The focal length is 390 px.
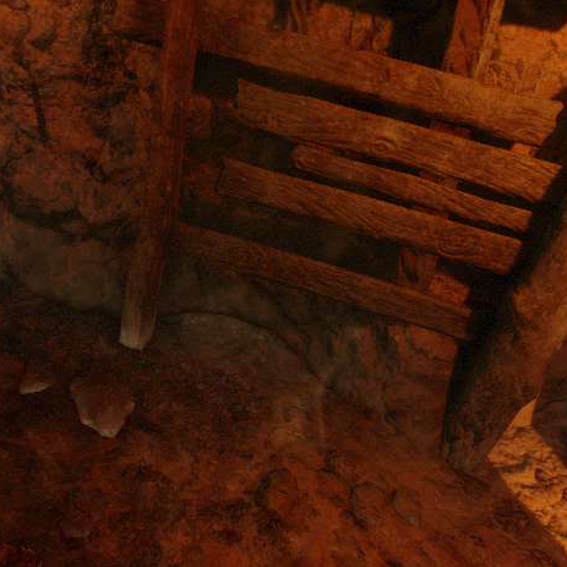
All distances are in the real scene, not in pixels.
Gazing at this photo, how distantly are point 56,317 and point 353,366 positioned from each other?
243 centimetres

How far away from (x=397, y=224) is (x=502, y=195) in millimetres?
761

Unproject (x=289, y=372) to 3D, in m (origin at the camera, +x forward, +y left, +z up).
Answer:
(3.35, -0.04, -0.73)

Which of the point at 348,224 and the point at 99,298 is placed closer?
the point at 348,224

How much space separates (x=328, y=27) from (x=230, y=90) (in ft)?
2.51

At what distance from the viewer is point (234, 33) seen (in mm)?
2197

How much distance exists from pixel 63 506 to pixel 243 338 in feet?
6.06

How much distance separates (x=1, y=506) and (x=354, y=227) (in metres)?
2.45

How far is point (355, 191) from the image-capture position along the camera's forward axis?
298 cm

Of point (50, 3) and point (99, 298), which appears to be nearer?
point (50, 3)

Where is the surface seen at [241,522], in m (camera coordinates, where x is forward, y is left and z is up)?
(2.03, 0.21, -1.18)

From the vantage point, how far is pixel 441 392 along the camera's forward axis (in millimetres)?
3032

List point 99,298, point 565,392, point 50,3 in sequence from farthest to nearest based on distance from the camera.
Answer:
point 565,392, point 99,298, point 50,3

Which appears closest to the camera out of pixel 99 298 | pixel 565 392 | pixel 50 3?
pixel 50 3

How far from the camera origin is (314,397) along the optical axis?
3097 millimetres

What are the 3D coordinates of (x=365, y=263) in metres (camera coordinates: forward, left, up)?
(3.14, -0.64, 0.17)

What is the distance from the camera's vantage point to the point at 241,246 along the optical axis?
2772mm

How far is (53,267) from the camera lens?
330cm

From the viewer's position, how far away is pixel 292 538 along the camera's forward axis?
2031mm

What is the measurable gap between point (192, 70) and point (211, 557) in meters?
2.60

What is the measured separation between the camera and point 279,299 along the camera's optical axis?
355 centimetres

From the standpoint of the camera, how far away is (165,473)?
7.49ft

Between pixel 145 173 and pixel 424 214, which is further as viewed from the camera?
pixel 145 173
